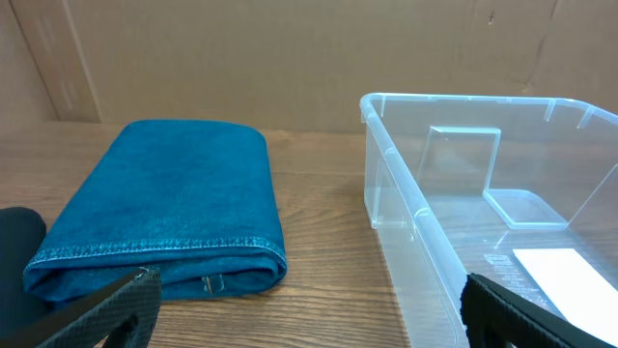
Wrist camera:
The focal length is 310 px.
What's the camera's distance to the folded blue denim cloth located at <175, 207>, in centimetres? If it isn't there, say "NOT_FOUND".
around 30.2 cm
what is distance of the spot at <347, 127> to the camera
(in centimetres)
around 62.0 cm
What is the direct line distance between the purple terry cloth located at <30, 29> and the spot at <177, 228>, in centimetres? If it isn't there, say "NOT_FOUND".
NOT_FOUND
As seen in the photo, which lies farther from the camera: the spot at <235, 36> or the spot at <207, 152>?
the spot at <235, 36>
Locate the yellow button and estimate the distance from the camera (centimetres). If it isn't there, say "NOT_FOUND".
NOT_FOUND
